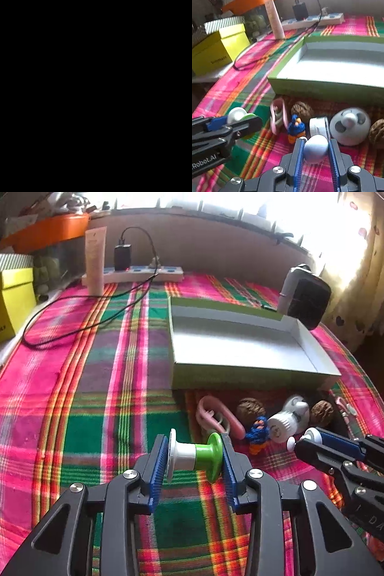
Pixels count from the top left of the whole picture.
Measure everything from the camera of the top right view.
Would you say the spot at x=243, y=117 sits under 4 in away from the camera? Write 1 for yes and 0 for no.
0
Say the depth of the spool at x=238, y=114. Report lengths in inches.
It's about 6.8 in away.
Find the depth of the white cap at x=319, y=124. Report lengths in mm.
Looks like 135 mm.
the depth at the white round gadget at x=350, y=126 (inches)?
Somewhere near 5.0 in.
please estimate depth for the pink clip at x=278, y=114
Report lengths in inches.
Its depth is about 7.2 in.
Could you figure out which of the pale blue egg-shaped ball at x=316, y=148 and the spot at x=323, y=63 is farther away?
The spot at x=323, y=63.
